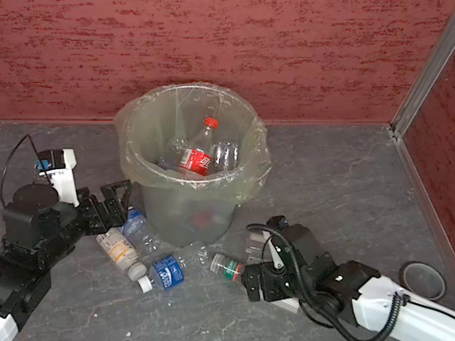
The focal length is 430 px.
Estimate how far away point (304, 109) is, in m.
1.228
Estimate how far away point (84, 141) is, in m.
1.211
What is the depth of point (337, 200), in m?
1.080
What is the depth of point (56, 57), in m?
1.094
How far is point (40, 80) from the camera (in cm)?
116.4
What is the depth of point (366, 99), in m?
1.199
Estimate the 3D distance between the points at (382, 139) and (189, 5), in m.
0.665
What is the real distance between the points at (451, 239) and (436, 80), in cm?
40.3
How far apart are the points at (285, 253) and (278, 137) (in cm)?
58.3
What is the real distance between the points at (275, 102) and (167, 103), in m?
0.414
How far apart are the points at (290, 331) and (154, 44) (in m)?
0.719
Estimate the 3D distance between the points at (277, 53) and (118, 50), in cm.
40.0
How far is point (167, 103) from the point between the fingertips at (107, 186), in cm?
25.0
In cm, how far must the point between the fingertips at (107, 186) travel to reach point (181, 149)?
26.5
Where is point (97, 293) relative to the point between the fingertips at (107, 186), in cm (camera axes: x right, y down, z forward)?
-5.0, 23.9, 16.9
